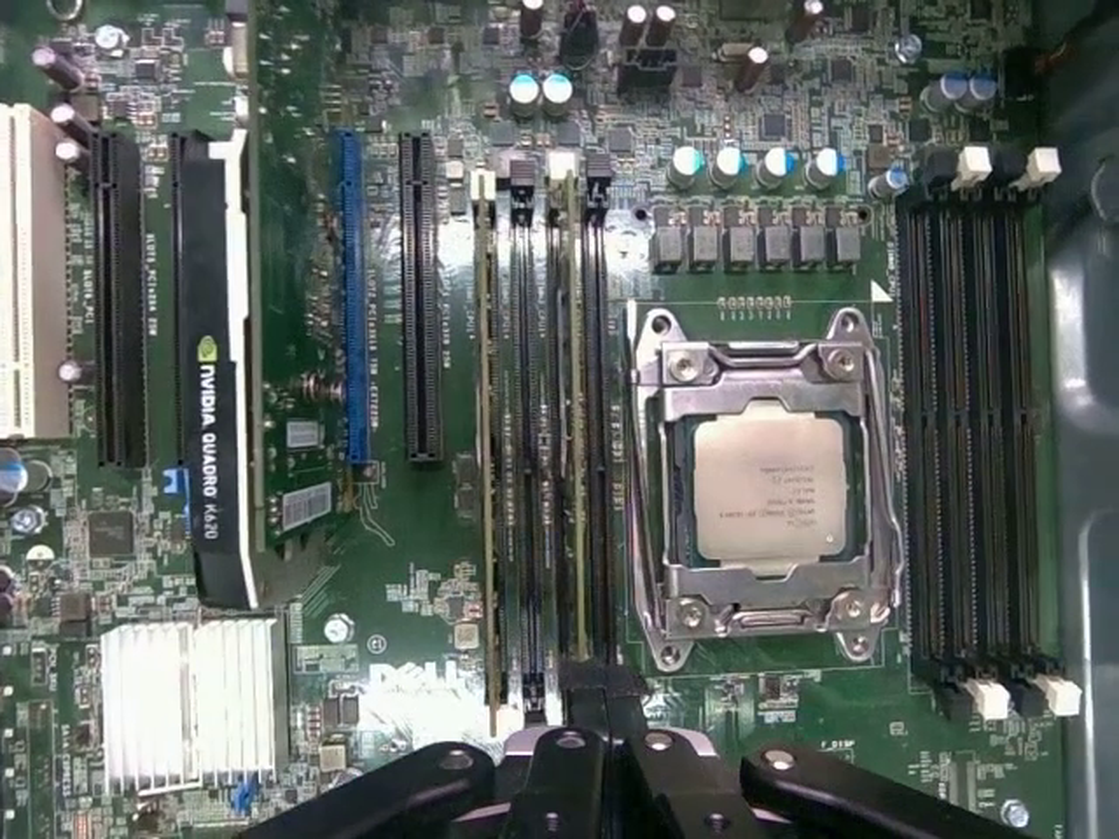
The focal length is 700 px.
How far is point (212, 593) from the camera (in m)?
0.13
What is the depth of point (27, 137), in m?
0.18
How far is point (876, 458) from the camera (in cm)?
20.1
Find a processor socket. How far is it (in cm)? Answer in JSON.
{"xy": [768, 492], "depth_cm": 19.3}
